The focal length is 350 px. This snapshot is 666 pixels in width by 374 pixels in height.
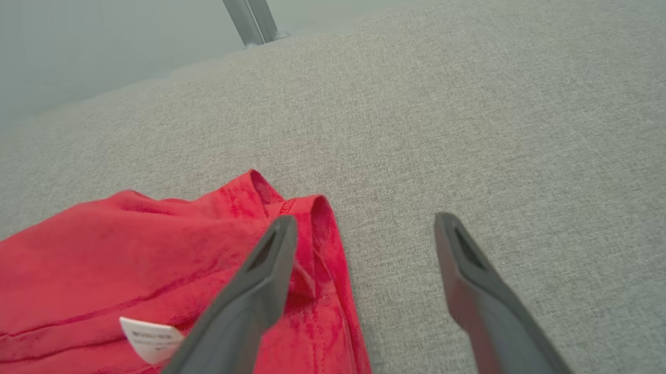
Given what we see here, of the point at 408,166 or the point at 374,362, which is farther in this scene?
the point at 408,166

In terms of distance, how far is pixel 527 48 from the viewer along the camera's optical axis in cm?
25.5

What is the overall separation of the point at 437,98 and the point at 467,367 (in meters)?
0.169

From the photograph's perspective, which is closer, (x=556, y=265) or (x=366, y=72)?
(x=556, y=265)

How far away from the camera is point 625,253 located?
146mm

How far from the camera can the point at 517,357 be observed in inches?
2.40

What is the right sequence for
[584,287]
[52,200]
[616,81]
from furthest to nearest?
[52,200] > [616,81] > [584,287]

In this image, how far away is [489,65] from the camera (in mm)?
249

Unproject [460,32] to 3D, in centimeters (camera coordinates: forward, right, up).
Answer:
(28.8, 10.6, 12.9)

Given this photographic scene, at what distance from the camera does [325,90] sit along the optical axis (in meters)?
0.272

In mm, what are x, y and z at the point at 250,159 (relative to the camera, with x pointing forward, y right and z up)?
(237, -55, 18)

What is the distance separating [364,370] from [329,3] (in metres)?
0.586

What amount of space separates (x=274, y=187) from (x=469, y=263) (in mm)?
151

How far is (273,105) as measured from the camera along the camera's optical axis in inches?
10.80

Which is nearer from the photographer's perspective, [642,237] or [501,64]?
[642,237]

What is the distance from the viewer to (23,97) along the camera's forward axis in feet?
2.130

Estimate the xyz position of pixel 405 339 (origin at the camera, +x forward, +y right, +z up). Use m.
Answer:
(0.145, 0.031, -0.065)

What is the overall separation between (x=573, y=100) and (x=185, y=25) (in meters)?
0.584

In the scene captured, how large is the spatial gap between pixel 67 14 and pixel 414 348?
2.305ft

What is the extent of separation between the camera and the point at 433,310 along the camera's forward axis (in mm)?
150

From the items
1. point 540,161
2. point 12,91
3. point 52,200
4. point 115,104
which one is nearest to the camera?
point 540,161

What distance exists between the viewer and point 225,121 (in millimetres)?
275

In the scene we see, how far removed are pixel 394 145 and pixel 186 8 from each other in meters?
0.516
